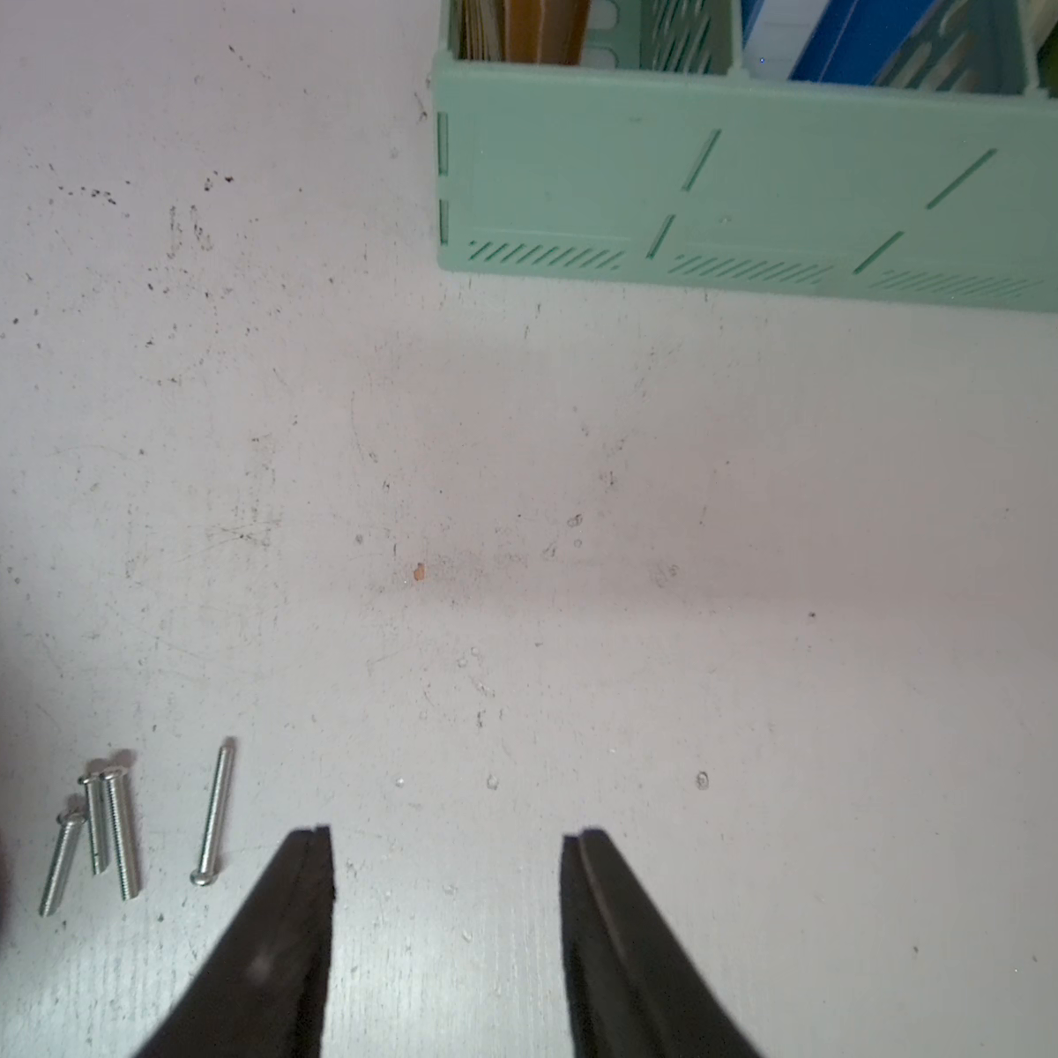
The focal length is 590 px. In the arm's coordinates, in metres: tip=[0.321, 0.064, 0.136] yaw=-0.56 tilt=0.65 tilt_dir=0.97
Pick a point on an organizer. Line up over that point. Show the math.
Organizer: pixel (655, 170)
Going straight down, the gripper lands at: (453, 742)
Gap right in the picture ~ 0.062 m
Gap up in the picture ~ 0.174 m
Picture right, in the arm's axes = (cos(yaw), sin(yaw)) = (cos(-0.56), sin(-0.56)) = (0.847, -0.531)
Picture up, in the arm's axes = (-sin(yaw), cos(yaw)) = (0.531, 0.847)
Move = gap right * picture right + gap up * picture up = 0.062 * (0.847, -0.531) + 0.174 * (0.531, 0.847) = (0.145, 0.114) m
New position = tip + move = (0.321, 0.064) + (0.145, 0.114) = (0.466, 0.178) m
Length of the move = sqrt(0.145**2 + 0.114**2) = 0.184 m
Lined up before moving (within 0.02 m)? 0.184 >= 0.02, so no
